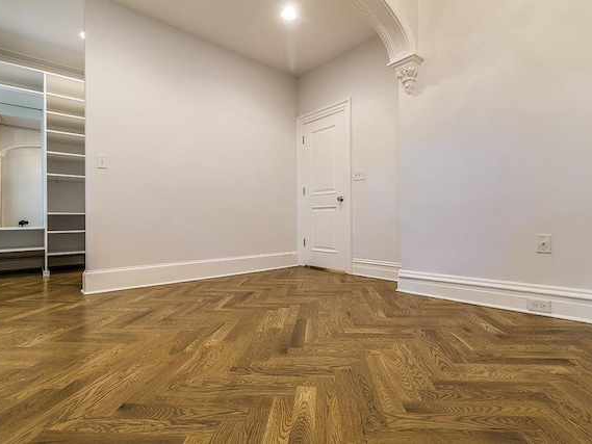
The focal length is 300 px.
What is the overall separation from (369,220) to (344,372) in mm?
2226

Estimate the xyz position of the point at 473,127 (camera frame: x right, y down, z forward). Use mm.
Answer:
(1295, -688, 2160)

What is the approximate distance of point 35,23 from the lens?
3016 mm

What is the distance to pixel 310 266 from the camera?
12.7ft

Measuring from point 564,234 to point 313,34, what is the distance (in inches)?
111

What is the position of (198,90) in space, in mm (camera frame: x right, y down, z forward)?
(-1027, -1383, 3193)

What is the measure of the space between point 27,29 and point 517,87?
14.7ft

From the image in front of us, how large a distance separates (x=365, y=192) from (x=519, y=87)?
160 cm

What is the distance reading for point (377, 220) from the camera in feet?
10.4

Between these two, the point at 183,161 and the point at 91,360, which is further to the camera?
the point at 183,161

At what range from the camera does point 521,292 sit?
1.93 meters

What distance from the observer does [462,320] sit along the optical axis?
178cm

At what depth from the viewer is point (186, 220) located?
310 centimetres

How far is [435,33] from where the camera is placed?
93.8 inches

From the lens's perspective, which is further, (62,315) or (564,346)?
(62,315)

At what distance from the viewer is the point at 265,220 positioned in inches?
146

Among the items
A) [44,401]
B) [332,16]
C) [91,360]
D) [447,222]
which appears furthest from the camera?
[332,16]

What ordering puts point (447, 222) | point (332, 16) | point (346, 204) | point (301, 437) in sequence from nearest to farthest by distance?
1. point (301, 437)
2. point (447, 222)
3. point (332, 16)
4. point (346, 204)

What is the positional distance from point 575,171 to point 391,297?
1404 mm

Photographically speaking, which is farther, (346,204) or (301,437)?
(346,204)

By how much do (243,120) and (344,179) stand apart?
1374 mm

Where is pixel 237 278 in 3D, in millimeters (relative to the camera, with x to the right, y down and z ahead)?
(-609, 591, 3179)

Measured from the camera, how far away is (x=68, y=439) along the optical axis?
83cm
